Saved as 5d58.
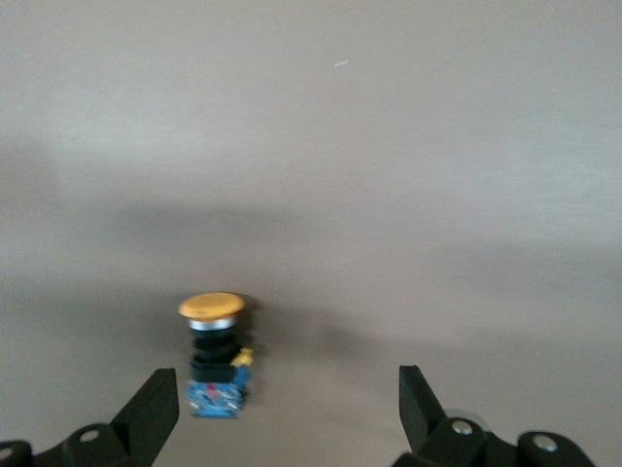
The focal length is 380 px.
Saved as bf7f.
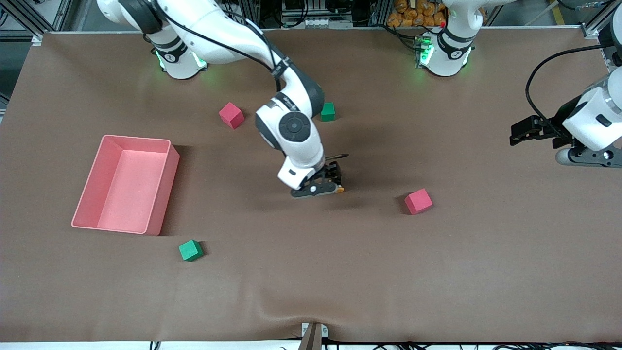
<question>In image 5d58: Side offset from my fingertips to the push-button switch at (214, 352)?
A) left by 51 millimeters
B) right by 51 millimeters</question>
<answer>A) left by 51 millimeters</answer>
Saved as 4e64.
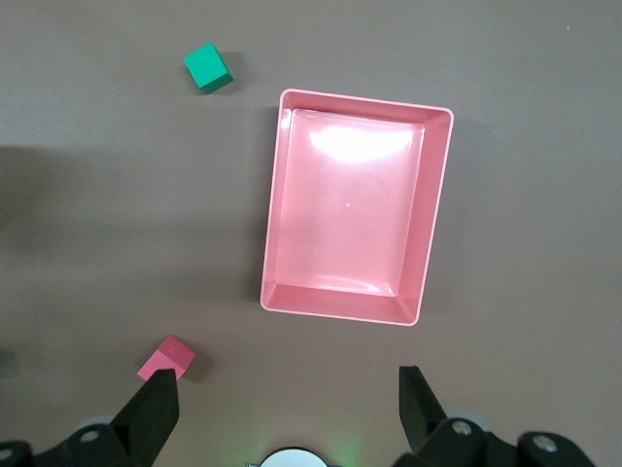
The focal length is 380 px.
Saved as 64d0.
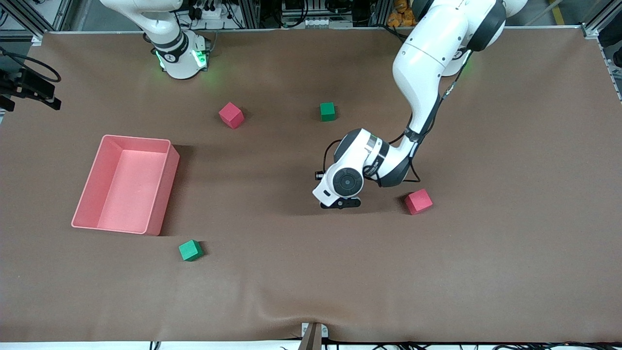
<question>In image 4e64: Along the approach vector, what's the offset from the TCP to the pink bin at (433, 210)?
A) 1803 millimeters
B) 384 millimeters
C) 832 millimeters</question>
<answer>B) 384 millimeters</answer>
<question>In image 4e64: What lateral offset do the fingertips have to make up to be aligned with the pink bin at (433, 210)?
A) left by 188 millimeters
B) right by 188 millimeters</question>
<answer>B) right by 188 millimeters</answer>
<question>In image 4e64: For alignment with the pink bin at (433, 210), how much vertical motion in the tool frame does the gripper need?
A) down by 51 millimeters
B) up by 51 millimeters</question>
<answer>B) up by 51 millimeters</answer>
